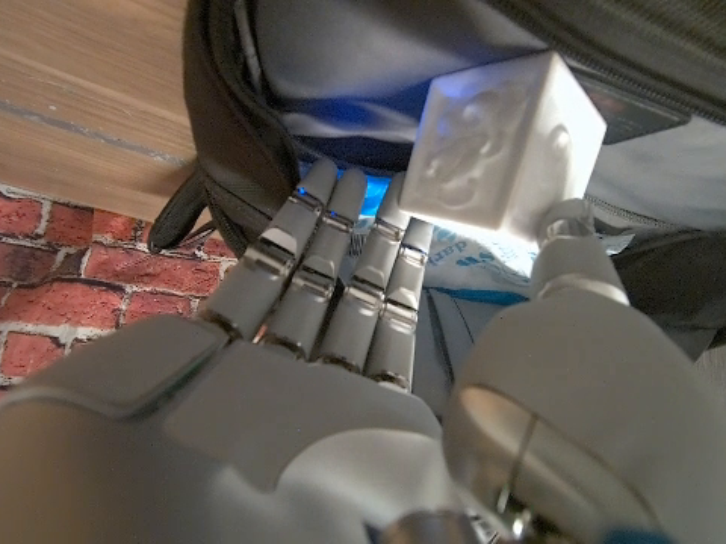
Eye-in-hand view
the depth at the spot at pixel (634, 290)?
approximately 28.2cm
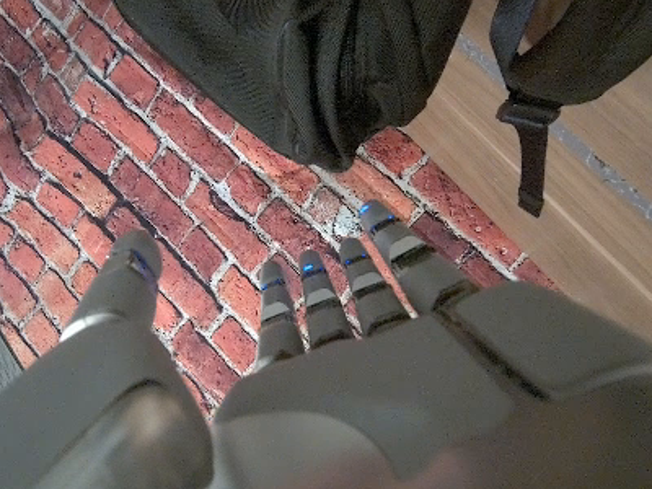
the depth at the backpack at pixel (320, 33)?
approximately 18.4cm
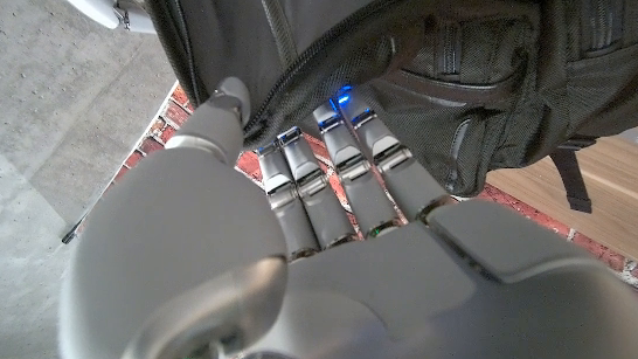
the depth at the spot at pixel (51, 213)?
approximately 80.8cm
